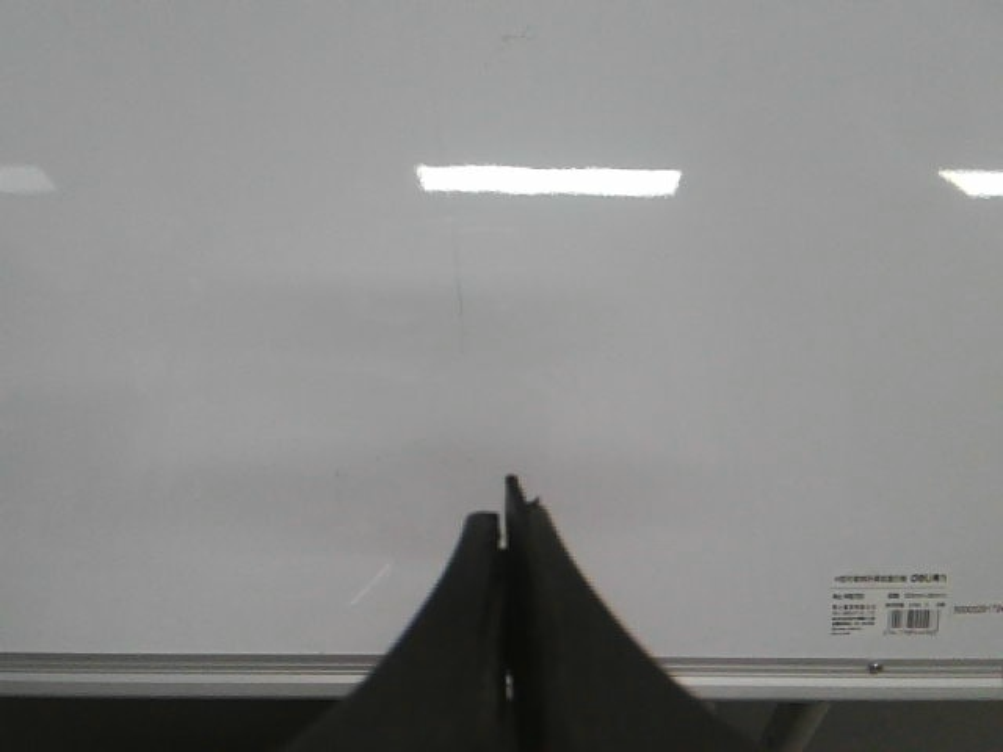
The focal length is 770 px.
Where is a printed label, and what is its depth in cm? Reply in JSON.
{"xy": [912, 602], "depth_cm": 33.5}
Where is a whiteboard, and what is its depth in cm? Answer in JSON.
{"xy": [237, 394], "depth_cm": 30.7}
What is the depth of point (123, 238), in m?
0.296
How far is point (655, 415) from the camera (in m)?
0.310
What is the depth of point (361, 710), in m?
0.067
